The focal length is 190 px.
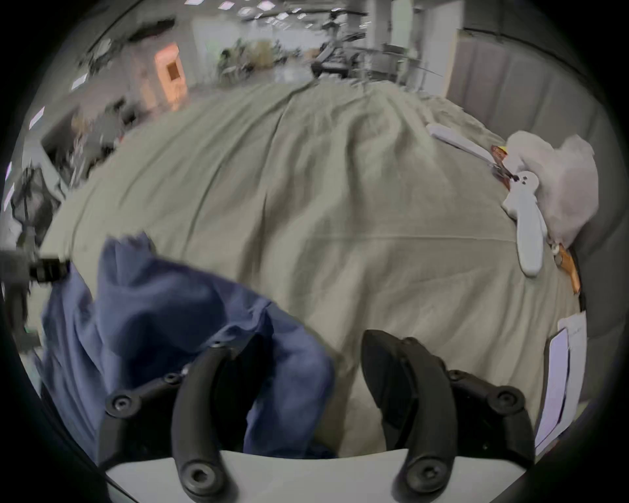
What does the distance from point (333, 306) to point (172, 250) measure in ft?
0.46

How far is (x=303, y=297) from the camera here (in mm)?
112

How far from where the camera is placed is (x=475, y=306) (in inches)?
4.13

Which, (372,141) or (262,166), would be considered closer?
(262,166)

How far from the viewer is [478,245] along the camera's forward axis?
0.13 meters

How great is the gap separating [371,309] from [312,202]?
95 millimetres

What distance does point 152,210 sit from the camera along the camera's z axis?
158 millimetres

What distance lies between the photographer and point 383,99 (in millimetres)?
314

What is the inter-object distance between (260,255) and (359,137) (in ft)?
0.65

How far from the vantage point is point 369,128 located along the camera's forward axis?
22.4cm

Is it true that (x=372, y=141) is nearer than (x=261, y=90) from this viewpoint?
Yes

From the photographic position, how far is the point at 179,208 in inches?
6.13

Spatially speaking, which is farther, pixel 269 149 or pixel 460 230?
pixel 269 149

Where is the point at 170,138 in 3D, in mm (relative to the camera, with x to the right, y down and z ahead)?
(-306, -242, 266)

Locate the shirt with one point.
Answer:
(164, 307)

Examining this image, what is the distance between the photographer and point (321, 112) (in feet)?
0.85

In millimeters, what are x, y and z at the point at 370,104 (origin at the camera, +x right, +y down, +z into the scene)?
(112, -299, 289)

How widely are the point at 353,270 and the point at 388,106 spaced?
0.38 meters
